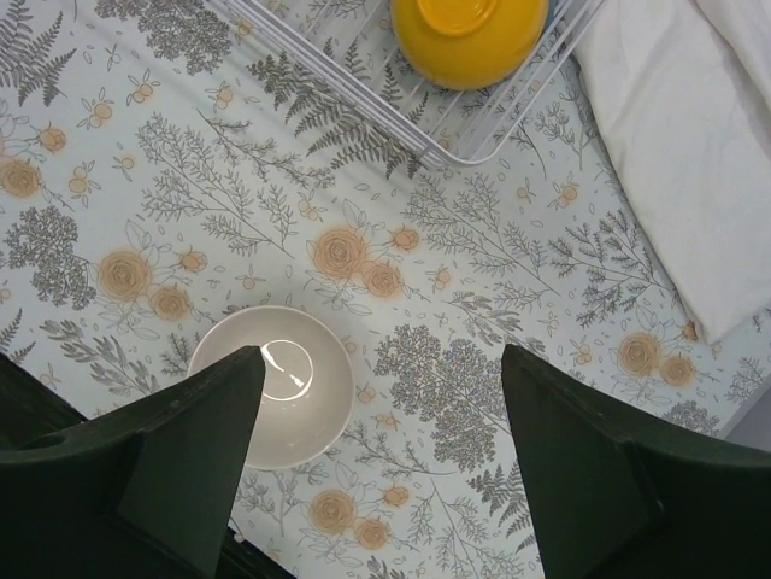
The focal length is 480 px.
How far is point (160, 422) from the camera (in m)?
0.085
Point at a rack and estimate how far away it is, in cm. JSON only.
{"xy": [362, 109], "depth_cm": 38.3}
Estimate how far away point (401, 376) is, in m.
0.402
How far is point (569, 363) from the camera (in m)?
0.415
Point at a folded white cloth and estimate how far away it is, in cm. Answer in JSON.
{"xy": [687, 145], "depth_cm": 39.3}
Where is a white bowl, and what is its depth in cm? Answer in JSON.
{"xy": [275, 384], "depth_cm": 38.9}
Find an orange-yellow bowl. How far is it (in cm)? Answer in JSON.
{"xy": [470, 36], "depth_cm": 30.0}
